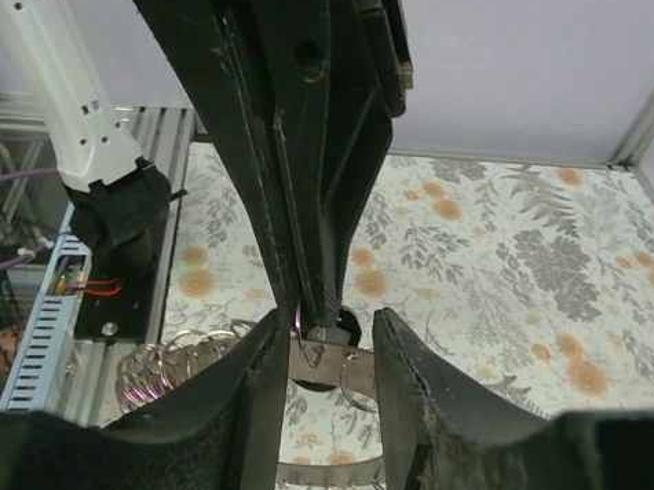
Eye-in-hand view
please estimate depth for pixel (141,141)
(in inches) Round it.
Measured from the camera, pixel (141,141) is 30 inches away.

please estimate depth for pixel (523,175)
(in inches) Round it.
Measured from the camera, pixel (523,175) is 32 inches away.

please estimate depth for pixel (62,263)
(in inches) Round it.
Measured from the camera, pixel (62,263) is 24 inches away.

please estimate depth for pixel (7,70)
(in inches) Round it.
Measured from the camera, pixel (7,70) is 30 inches away.

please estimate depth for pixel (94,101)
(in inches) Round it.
Measured from the camera, pixel (94,101) is 18 inches away.

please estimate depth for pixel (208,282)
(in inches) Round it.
Measured from the camera, pixel (208,282) is 24 inches away.

